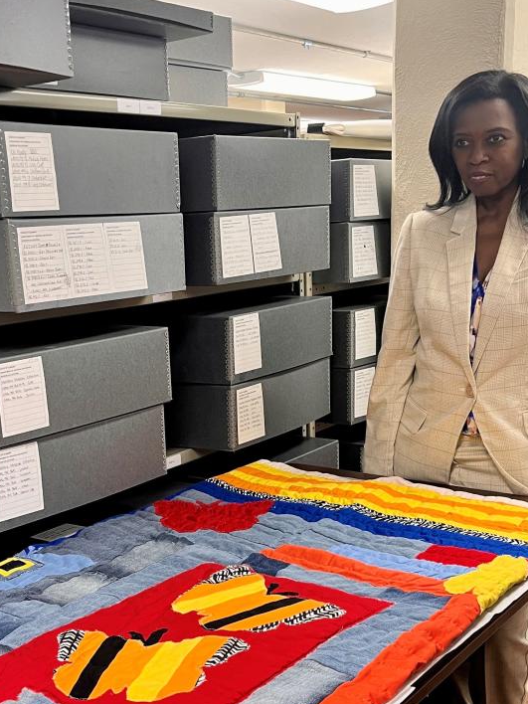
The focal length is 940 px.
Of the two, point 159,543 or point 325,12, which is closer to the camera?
point 159,543

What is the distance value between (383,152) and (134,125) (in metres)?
1.33

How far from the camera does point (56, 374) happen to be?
184 cm

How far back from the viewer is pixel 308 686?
115 centimetres

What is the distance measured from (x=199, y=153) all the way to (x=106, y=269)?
490 mm

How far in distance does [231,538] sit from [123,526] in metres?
0.23

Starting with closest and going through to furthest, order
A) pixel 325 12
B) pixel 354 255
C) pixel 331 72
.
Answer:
pixel 354 255 < pixel 325 12 < pixel 331 72

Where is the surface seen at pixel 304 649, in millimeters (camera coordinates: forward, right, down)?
(1250, 56, 402)

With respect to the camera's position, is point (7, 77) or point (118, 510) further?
point (118, 510)

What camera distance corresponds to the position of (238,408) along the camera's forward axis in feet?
7.74

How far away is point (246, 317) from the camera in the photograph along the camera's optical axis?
239 cm

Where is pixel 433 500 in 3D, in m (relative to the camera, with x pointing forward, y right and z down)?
(1.84, 0.33, 0.29)

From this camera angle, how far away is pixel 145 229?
2.03 metres

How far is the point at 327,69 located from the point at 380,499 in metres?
5.55

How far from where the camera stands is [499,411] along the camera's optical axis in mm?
1953

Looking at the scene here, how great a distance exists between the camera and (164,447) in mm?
2144

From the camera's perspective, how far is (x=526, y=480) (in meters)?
1.93

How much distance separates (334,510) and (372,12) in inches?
147

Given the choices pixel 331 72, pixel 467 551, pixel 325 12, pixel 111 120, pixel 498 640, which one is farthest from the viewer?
pixel 331 72

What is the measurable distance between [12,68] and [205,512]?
2.86 feet

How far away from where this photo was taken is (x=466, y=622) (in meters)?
1.32

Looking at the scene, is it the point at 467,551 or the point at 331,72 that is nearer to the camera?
the point at 467,551

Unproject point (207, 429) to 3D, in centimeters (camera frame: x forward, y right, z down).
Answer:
(238, -14, 20)
